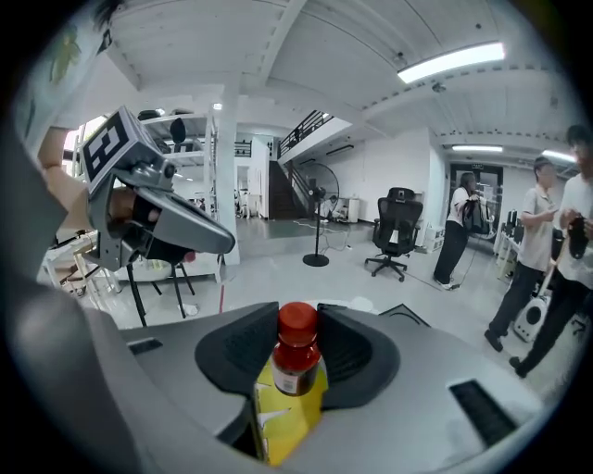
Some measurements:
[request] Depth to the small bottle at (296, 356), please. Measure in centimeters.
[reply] 9.6 centimeters
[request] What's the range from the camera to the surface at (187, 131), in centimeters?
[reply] 124.3 centimeters
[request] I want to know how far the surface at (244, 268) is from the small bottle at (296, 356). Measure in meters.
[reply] 1.976 meters
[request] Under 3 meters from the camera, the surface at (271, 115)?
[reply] no
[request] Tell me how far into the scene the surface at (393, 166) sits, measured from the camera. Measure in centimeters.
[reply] 298.7 centimeters
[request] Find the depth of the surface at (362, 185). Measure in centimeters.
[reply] 396.6 centimeters
